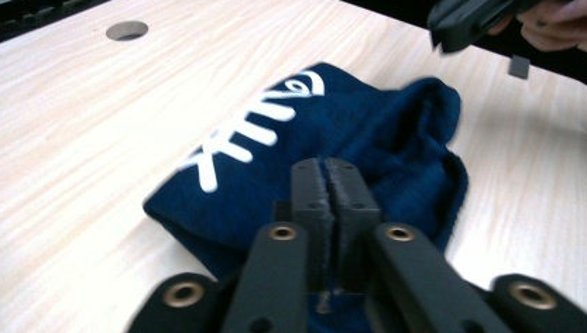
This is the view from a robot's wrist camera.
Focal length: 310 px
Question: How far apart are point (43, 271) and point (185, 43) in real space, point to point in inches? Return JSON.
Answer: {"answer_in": 11.0}

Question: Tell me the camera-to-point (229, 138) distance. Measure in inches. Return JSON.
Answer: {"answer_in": 8.2}

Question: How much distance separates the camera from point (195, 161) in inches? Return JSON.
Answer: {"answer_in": 7.8}

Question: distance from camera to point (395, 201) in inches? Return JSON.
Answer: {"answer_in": 7.5}

